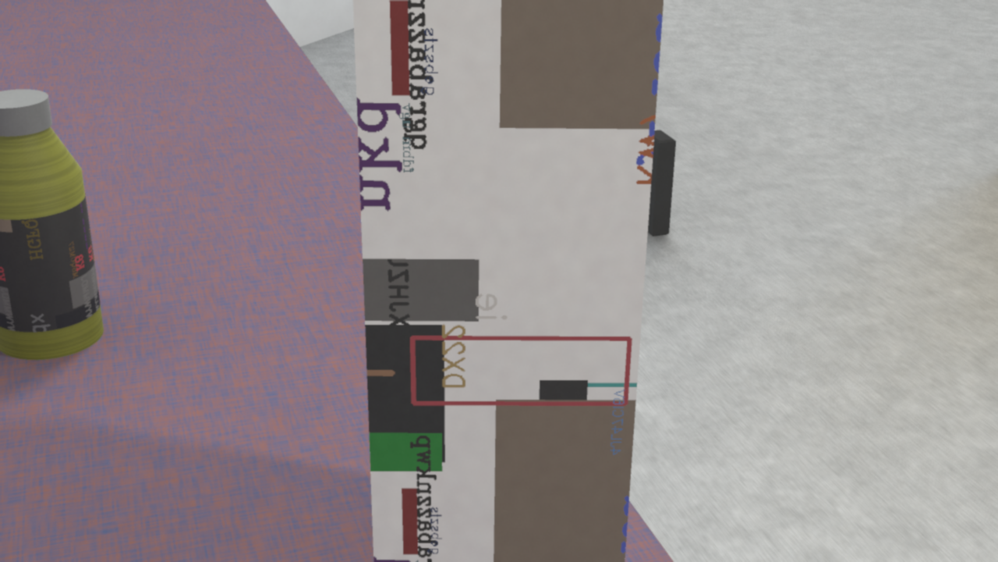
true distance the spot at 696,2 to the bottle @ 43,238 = 172.3in.
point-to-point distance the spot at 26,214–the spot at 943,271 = 87.0in.
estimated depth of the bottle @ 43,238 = 22.2in.
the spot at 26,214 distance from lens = 21.9in.
